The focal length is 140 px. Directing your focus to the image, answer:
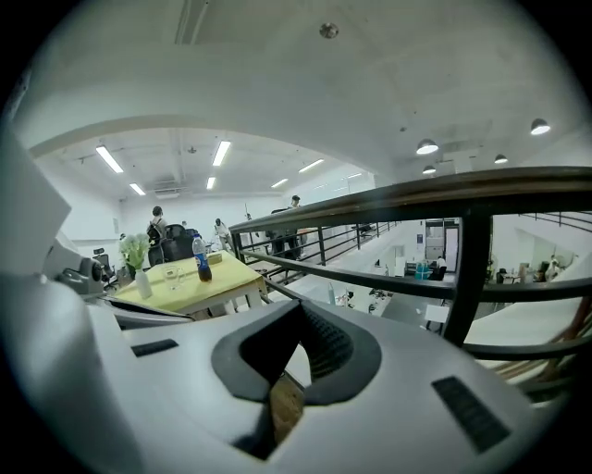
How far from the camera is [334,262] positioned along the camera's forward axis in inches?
98.38

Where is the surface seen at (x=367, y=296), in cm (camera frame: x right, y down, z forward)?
(172.0, 168.8, 316.0)

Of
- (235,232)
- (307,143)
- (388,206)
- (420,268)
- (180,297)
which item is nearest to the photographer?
(388,206)

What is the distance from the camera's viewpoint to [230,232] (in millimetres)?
1302

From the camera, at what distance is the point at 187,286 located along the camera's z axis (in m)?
0.530

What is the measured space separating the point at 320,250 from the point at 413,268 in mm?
5659

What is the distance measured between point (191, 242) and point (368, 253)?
318.0 cm

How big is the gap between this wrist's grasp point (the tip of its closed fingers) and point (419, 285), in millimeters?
327

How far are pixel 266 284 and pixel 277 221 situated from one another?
503mm

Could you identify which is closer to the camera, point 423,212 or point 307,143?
point 423,212

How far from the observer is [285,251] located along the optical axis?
6.842ft

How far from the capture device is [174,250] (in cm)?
123.0

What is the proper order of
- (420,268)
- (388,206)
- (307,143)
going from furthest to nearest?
1. (420,268)
2. (307,143)
3. (388,206)

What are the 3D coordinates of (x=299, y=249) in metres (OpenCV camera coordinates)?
(-0.019, 0.303, 2.240)

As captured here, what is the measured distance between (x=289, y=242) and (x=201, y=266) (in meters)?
1.631

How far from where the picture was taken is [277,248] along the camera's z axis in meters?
2.104

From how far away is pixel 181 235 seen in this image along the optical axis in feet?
4.238

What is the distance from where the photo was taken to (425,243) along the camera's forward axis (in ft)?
15.417

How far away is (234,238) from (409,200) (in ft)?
4.401

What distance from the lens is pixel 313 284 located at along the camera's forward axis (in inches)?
71.25

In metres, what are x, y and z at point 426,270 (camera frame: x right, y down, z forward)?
(5.369, 1.700, 4.569)

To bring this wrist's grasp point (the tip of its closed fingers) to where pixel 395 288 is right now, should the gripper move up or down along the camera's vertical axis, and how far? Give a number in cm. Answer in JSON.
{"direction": "down", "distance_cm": 9.2}

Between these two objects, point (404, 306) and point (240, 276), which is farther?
point (404, 306)

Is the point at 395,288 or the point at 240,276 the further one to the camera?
the point at 240,276

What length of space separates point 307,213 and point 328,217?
0.275 ft

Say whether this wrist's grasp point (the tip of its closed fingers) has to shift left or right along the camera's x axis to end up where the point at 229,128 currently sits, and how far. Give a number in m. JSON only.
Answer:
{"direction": "left", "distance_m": 0.858}

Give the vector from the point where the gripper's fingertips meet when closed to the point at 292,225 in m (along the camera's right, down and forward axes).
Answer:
(-0.023, -0.074, 0.436)
